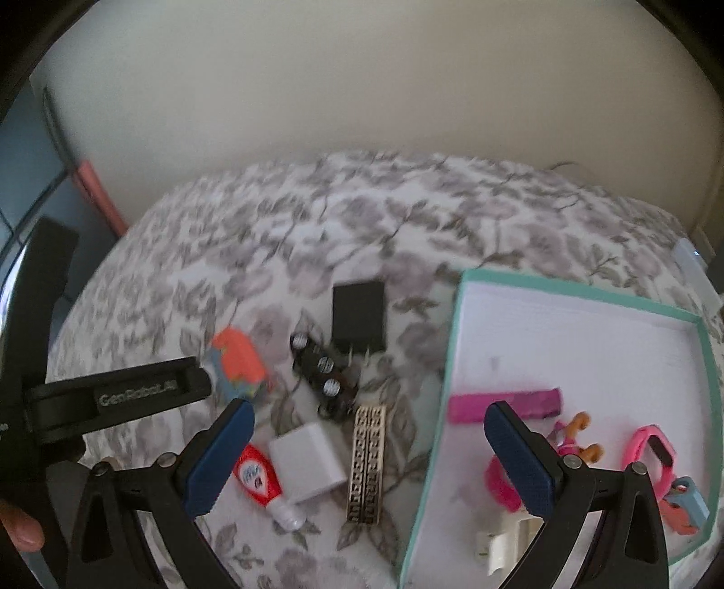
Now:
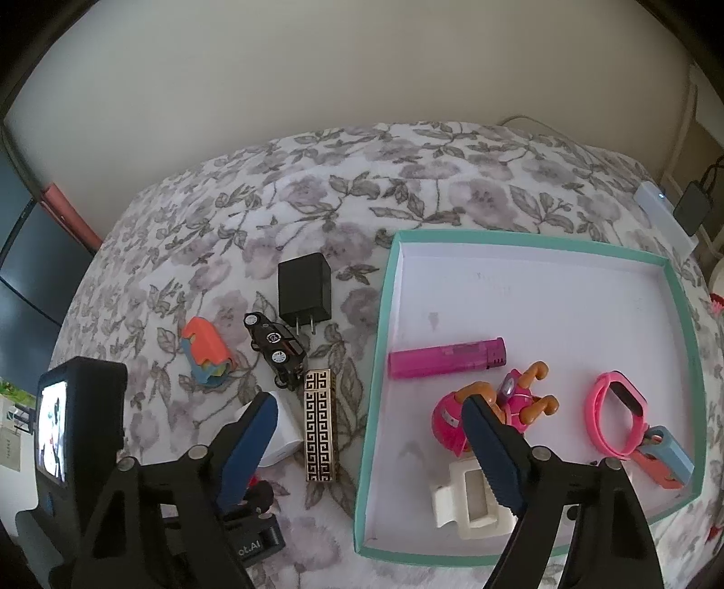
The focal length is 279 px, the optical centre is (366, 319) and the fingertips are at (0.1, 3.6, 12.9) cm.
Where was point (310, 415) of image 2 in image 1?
[359, 454]
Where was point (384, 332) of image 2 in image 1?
[450, 374]
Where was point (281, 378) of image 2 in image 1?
[328, 408]
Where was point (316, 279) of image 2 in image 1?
[376, 308]
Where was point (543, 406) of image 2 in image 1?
[590, 454]
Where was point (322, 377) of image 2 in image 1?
[377, 414]
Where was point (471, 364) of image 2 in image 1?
[530, 413]
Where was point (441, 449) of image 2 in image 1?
[496, 497]
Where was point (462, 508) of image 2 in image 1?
[511, 556]
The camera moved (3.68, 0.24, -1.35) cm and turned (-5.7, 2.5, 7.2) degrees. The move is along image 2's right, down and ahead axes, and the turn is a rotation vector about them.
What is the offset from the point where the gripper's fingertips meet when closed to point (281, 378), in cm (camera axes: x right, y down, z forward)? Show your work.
In image 1: (328, 408)
Lens distortion: too large to triangulate
Depth by eye ≈ 19.4 cm
Right of the camera ≈ -6.3 cm
Down from the camera ≈ 4.3 cm
Offset = (right, down, depth) - fingertips = (-6.3, 4.3, 19.4) - (0.1, 3.6, 12.9) = (-6.4, 0.7, 6.5) cm
Would the fingertips close on that exact spot? no
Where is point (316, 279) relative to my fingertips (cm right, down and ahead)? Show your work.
In image 1: (376, 308)
Lens distortion: small
Without the rotation = (376, 308) rotated by (5.7, -2.5, -7.2) degrees = (361, 280)
Parallax in x = 361 - 316 = 45 px
Pixels from centre = 361 - 366 = -5 px
Depth = (focal length · move right - pixels from centre · move ahead) / parallax = (279 · 3.68 - (-5) · (-1.35)) / 45 = (1026.72 - 6.75) / 45 = 1019.97 / 45 = 22.7 cm
Right of the camera = (x - centre x) · depth / focal length = (316 - 366) · 22.7 / 279 = -4.1 cm
Down from the camera = (y - centre y) · depth / focal length = (279 - 319) · 22.7 / 279 = -3.3 cm
Offset = (right, down, depth) - fingertips = (-4.1, -3.3, 22.7) - (0.1, 3.6, 12.9) = (-4.2, -6.9, 9.8) cm
Would the fingertips close on that exact spot? no
